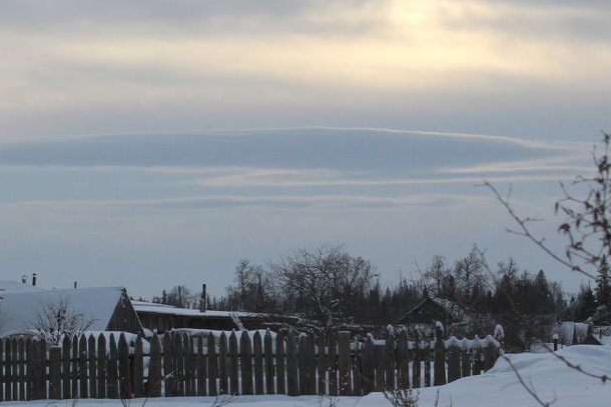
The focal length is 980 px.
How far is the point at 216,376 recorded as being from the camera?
14.9m

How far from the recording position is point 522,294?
16.0 ft

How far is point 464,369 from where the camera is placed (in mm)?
16034

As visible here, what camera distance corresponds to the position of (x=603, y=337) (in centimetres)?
5164

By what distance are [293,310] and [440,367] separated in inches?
1644

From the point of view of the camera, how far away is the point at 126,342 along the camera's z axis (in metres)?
15.1

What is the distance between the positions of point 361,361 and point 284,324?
29.0m

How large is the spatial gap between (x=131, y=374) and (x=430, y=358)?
4.70m

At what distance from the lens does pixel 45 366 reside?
15.1 meters

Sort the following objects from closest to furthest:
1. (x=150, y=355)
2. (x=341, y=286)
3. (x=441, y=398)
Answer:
(x=441, y=398) → (x=150, y=355) → (x=341, y=286)

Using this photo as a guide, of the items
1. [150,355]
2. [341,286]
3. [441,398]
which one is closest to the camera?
[441,398]

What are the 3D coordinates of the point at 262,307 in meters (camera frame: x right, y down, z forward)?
(-3.41, 8.26, 77.67)

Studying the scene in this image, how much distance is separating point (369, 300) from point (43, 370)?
41.3 meters

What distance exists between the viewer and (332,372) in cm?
1509

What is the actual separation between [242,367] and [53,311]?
26434mm

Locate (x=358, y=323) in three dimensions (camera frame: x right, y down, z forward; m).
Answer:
(2.64, 6.11, 50.22)

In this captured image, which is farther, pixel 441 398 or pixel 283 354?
pixel 283 354

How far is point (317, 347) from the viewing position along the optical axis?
1514cm

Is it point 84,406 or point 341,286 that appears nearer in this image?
point 84,406

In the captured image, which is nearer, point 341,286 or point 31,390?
point 31,390

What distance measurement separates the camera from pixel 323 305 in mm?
51414

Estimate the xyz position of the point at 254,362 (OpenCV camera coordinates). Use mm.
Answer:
(-778, 2429, 14958)

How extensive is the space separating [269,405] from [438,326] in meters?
5.38
